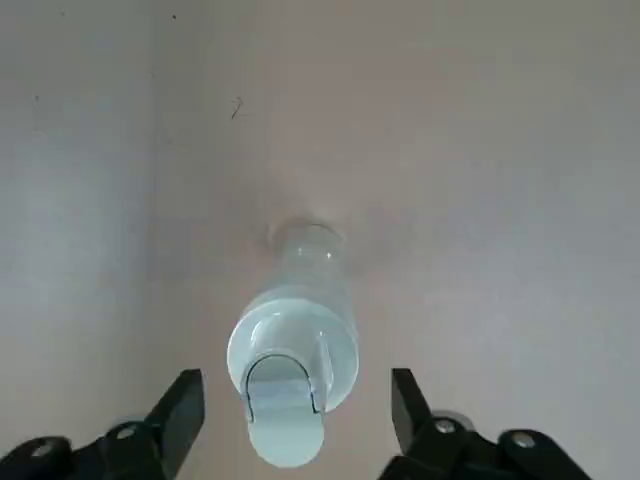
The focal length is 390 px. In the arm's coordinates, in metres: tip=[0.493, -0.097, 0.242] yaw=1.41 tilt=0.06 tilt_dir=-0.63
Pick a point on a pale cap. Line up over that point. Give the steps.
Pale cap: at (288, 395)
Going straight down, the gripper lands at: (300, 377)
Gap right in the picture ≈ -0.003 m
Gap up in the picture ≈ 0.001 m
Picture right, in the arm's axes = (cos(yaw), sin(yaw)) = (cos(1.41), sin(1.41)) = (0.160, 0.987)
Picture up, in the arm's axes = (-sin(yaw), cos(yaw)) = (-0.987, 0.160)
Move = gap right · picture right + gap up · picture up = -0.003 · (0.160, 0.987) + 0.001 · (-0.987, 0.160) = (-0.001, -0.003) m
Goal = tip + move = (0.493, -0.097) + (-0.001, -0.003) = (0.492, -0.100) m
Length of the move = √((-0.001)² + (-0.003)²) = 0.003 m
Lined up to begin with (within 0.02 m)? 0.003 < 0.02, so yes
